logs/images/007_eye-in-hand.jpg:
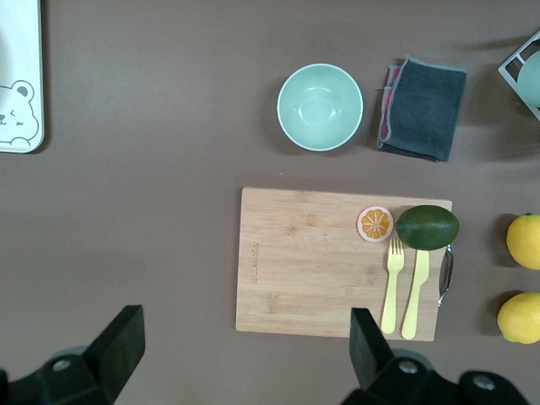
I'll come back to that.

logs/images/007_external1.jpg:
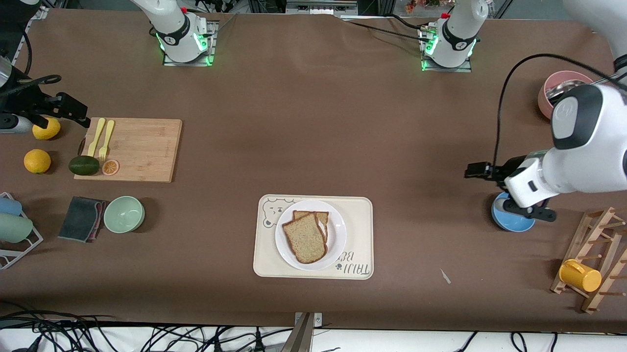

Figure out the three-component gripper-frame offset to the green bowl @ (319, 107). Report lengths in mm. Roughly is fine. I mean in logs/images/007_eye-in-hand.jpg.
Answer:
84 right, then 138 up, then 382 forward
